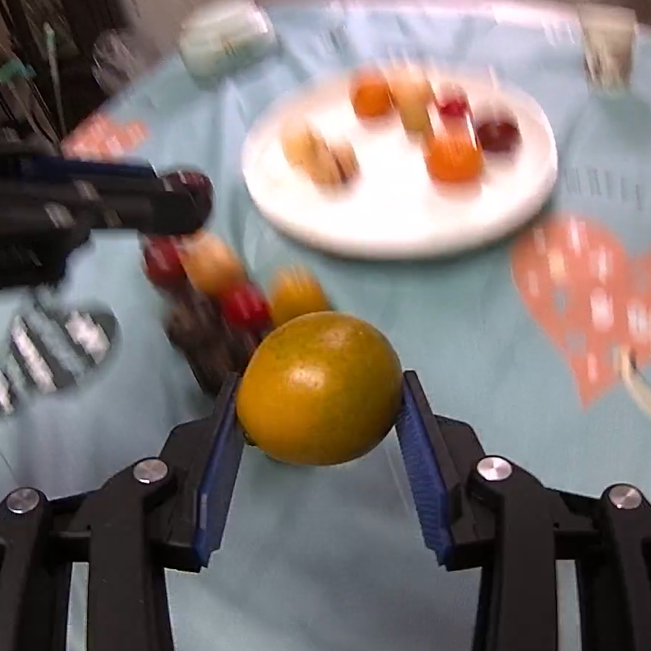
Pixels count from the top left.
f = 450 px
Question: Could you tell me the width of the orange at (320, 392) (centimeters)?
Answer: 3.6 cm

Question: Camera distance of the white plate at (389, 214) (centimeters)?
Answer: 32.9 cm

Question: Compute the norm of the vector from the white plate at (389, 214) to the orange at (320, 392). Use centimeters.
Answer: 25.0 cm

